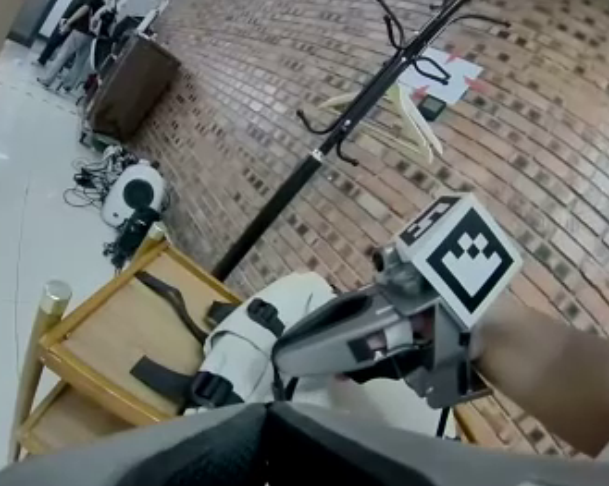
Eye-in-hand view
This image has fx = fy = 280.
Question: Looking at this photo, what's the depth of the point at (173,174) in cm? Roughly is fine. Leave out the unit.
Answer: 176

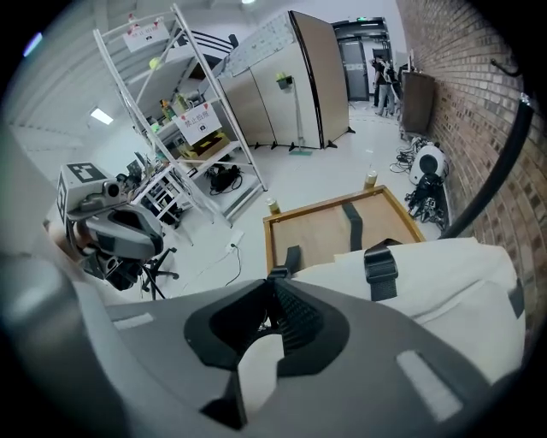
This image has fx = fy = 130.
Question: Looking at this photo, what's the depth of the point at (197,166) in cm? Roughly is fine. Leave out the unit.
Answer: 98

